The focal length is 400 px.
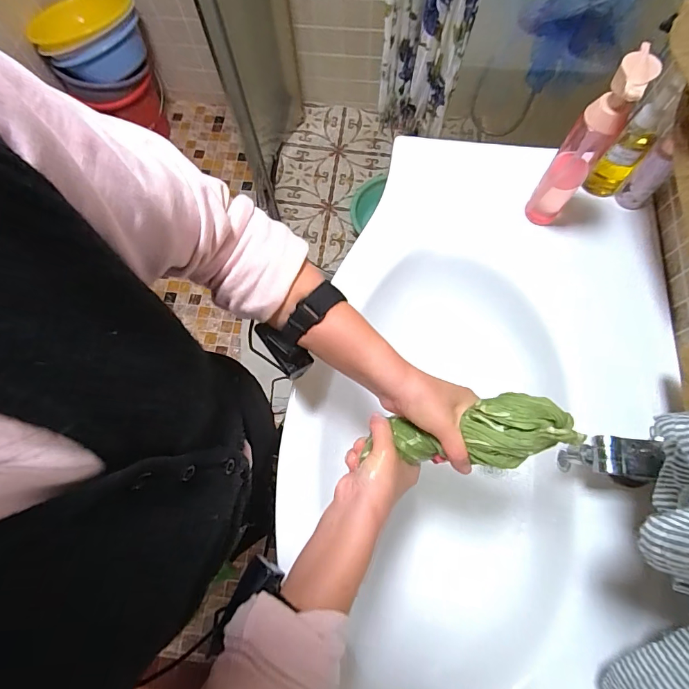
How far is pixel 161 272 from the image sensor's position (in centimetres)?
32.6

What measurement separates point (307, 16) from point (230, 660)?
2.063 metres

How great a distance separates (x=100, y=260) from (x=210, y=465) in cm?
20.4

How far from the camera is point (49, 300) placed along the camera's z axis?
19.8cm

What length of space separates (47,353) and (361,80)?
2105 millimetres

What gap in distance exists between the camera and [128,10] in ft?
5.454

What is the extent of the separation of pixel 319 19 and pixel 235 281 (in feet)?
5.892

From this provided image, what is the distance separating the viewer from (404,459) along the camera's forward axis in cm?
41.3

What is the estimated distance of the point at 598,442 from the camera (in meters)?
0.447

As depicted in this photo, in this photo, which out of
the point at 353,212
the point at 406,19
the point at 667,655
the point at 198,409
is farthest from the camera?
the point at 353,212

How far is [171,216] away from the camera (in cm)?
28.4

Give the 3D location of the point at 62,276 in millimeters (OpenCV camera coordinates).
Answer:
(-143, -34, 204)

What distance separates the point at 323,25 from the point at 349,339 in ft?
6.046

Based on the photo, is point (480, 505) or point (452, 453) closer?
point (452, 453)

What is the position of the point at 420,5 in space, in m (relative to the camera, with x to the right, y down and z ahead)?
(0.108, -0.481, 0.570)

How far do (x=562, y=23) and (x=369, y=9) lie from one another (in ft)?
4.026

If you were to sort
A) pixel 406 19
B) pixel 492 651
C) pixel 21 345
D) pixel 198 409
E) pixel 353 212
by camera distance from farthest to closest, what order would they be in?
pixel 353 212, pixel 406 19, pixel 492 651, pixel 198 409, pixel 21 345

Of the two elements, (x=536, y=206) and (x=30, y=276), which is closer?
(x=30, y=276)

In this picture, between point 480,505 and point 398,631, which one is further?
point 480,505

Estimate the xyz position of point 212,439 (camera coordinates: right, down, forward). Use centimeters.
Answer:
(-12.0, 8.6, 36.6)

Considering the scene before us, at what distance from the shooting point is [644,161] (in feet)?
1.886

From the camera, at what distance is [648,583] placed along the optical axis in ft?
1.559

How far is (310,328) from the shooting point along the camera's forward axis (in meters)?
0.380
